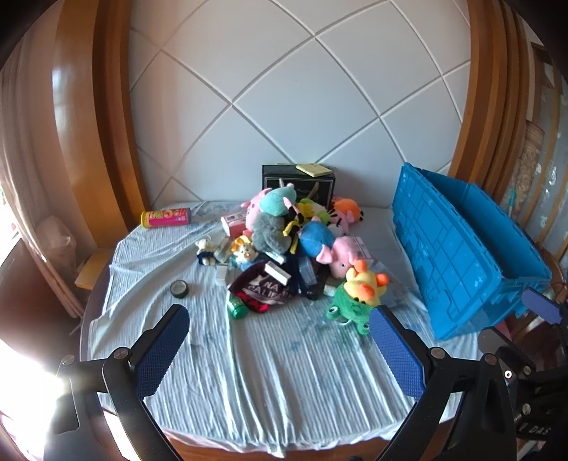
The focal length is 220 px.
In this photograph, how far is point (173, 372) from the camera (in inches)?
15.86

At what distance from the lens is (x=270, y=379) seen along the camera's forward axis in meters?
0.419

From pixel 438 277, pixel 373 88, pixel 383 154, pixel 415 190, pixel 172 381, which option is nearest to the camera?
pixel 172 381

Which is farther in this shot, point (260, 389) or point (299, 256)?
point (299, 256)

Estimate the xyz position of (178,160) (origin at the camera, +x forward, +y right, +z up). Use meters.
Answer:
(0.855, -0.455, 0.366)

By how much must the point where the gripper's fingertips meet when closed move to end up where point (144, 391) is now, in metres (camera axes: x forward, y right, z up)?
(-0.073, -0.052, -0.023)

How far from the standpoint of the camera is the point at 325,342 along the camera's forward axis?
49.6 cm

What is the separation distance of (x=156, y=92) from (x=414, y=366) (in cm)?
104.5

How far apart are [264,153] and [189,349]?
0.767 metres

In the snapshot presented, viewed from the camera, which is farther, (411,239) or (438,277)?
(411,239)

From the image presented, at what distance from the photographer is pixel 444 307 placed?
0.420 meters

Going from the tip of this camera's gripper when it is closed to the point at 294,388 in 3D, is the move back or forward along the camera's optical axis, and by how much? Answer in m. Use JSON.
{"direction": "forward", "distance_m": 0.273}

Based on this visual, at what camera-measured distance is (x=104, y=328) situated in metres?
0.440

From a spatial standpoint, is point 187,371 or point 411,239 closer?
point 187,371

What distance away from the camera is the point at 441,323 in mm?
440

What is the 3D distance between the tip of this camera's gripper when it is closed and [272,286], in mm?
450

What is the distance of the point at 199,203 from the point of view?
37.61 inches

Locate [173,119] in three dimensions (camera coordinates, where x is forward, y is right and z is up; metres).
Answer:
(0.730, -0.445, 0.514)

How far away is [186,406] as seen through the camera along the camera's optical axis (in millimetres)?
345

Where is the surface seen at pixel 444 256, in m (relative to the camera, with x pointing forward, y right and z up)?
(0.443, 0.417, -0.036)

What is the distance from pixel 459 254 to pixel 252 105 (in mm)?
842

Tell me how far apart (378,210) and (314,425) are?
0.937 metres

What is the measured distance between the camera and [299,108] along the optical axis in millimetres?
738

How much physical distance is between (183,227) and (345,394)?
31.17 inches

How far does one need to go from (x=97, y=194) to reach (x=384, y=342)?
3.809ft

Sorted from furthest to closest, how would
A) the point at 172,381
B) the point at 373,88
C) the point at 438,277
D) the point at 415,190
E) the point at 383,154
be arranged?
1. the point at 383,154
2. the point at 373,88
3. the point at 415,190
4. the point at 438,277
5. the point at 172,381

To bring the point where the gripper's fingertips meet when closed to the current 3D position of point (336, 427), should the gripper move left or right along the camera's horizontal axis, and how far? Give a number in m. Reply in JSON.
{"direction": "right", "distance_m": 0.119}
